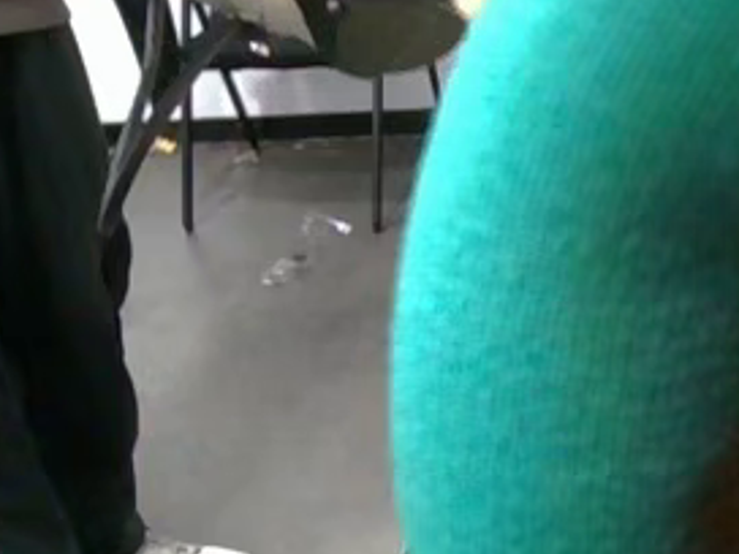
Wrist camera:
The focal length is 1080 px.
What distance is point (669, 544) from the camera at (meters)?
Around 0.050 metres
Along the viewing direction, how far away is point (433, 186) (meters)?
Around 0.052 metres
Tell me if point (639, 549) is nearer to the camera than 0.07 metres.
Yes
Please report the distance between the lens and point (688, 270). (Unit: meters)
Around 0.048 metres
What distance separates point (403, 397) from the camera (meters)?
Around 0.055 metres
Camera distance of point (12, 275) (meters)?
Around 0.999 metres
